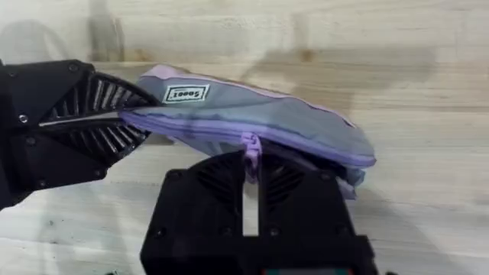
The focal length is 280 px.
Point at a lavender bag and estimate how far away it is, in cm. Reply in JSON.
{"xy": [267, 114], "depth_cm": 20.6}
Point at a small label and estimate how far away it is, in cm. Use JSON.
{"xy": [186, 93], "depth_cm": 23.7}
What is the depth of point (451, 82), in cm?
26.2
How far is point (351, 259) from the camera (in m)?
0.10
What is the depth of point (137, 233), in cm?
33.9
